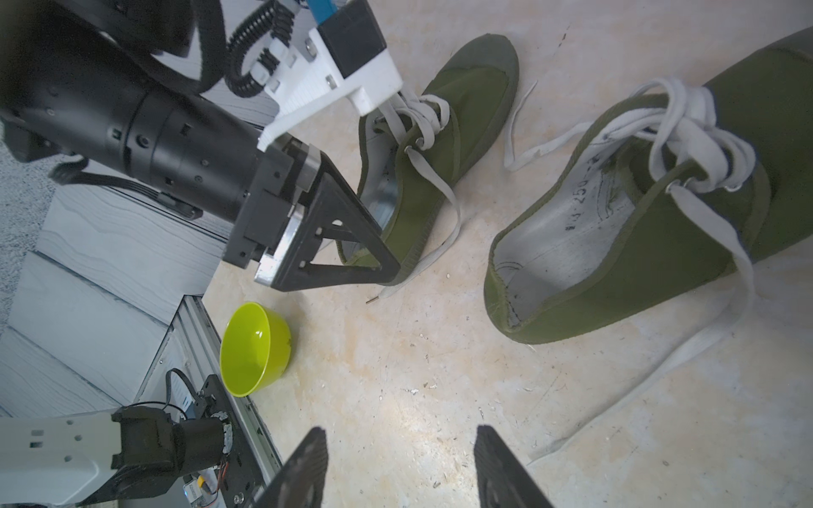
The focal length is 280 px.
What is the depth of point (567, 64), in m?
0.269
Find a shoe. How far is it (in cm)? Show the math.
Position in the image: (424, 138)
Endpoints: (359, 131), (462, 175)
Span in pixels = sqrt((462 - 359)^2 + (175 - 131)^2) = 112 px
Physical span: about 10.8 cm
Depth = focal length * physical span / span in pixels = 280 * 10.8 / 112 = 27.0 cm
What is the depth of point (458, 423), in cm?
25.8
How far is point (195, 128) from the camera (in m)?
0.137
